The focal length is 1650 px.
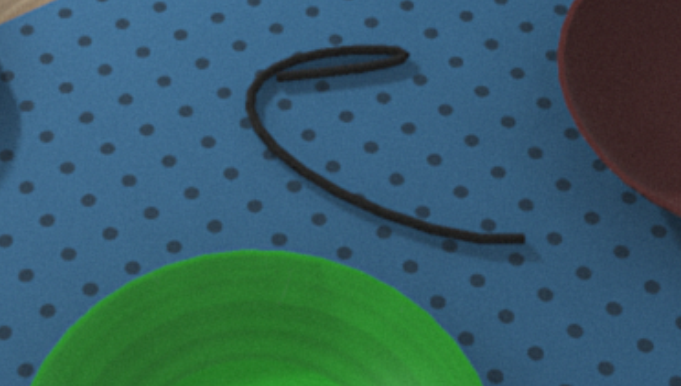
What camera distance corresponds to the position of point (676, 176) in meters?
0.751

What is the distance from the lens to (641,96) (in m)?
0.776

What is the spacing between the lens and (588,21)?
77.1cm

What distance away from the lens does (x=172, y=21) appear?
2.614 ft

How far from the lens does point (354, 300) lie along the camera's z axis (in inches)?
27.17

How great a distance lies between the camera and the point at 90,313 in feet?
2.218
